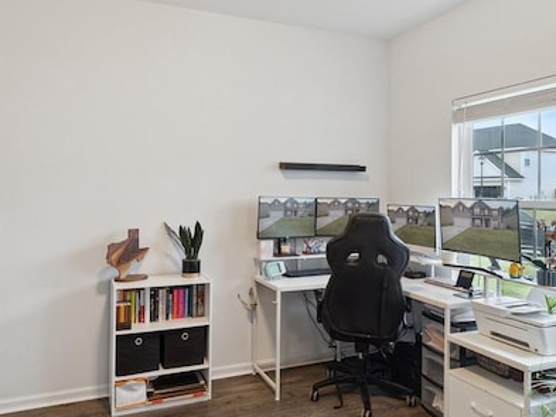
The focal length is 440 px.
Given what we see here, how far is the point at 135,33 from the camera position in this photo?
9.87ft

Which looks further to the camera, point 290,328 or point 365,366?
point 290,328

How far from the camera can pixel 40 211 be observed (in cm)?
269

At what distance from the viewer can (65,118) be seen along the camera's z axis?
279 cm

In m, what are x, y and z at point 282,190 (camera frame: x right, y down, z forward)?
(0.03, -0.14, 3.48)

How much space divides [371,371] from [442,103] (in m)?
2.07

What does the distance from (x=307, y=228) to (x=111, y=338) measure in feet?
5.30

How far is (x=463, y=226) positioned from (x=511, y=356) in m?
0.88

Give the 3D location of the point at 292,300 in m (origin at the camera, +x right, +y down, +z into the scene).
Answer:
(0.11, 0.75, 3.49)

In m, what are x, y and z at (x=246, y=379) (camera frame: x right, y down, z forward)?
(-0.24, 1.28, 3.17)

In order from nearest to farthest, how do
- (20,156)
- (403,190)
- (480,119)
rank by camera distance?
(20,156)
(480,119)
(403,190)

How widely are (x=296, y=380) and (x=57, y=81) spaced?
104 inches

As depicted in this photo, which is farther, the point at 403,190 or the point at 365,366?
the point at 403,190

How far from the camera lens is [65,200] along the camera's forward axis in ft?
9.07

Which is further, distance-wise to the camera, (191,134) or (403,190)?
(403,190)

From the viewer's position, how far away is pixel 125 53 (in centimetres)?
298

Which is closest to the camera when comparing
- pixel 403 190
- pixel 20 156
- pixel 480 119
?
pixel 20 156

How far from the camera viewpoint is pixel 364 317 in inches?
105

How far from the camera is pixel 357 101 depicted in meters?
3.81

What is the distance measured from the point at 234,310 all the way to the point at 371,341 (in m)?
1.09

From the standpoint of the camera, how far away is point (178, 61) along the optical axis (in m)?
3.13

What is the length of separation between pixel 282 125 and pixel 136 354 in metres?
2.00

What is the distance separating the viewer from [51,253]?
272cm
